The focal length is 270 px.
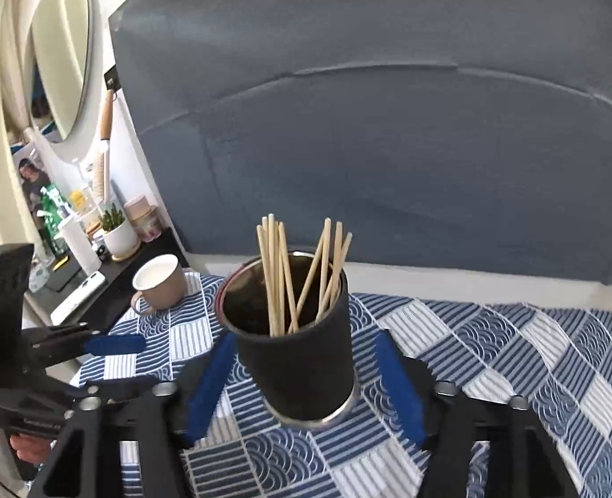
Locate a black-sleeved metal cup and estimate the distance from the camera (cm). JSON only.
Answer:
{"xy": [302, 362], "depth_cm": 18.5}

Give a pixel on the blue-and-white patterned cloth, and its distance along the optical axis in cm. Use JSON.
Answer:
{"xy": [523, 349], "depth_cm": 25.5}

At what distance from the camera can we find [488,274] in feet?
1.235

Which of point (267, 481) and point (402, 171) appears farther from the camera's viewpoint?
point (402, 171)

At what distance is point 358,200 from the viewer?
394 mm

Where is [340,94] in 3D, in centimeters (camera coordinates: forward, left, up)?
(30.9, -4.4, 19.8)

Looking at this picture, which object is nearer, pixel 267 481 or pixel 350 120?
pixel 267 481

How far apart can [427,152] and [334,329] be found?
0.261 metres

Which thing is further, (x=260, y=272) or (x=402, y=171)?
(x=402, y=171)

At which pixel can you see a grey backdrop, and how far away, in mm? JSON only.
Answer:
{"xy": [390, 148], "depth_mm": 330}

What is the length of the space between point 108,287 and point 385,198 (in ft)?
1.759

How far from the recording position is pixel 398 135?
316mm

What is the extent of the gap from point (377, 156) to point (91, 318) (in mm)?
577

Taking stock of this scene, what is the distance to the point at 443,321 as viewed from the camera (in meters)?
0.333

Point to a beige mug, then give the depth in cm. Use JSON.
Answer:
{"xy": [160, 282], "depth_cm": 41.6}

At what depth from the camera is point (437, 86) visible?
25.8cm

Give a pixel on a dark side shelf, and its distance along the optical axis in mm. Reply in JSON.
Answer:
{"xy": [118, 283], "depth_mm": 465}

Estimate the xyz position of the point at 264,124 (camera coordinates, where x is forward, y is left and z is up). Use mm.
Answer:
(370, 59, 184)

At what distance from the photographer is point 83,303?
40.7cm

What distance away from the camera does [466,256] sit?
14.85 inches

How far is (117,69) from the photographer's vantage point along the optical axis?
0.376m

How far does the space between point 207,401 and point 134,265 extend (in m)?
0.543
